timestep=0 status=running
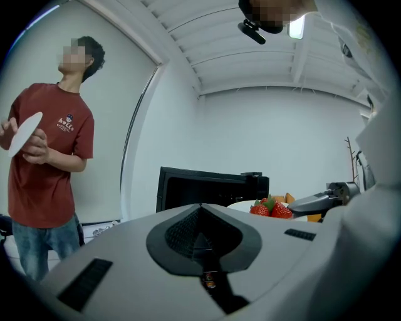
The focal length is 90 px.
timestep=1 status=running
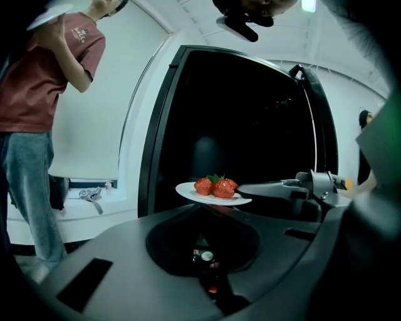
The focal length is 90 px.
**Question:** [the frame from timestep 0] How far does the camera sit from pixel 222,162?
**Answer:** 147cm

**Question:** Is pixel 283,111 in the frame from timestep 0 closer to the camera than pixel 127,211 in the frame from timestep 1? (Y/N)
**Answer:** N

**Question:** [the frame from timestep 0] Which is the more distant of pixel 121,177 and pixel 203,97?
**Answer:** pixel 203,97

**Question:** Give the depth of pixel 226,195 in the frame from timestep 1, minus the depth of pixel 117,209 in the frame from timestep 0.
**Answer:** -53cm

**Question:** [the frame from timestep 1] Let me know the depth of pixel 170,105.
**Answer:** 15cm

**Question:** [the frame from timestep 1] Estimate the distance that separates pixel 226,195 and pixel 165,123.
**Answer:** 15cm

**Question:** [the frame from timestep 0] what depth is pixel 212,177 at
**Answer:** 32cm

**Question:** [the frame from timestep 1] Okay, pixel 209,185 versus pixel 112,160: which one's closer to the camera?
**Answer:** pixel 209,185

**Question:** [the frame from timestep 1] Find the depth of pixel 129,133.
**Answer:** 61cm

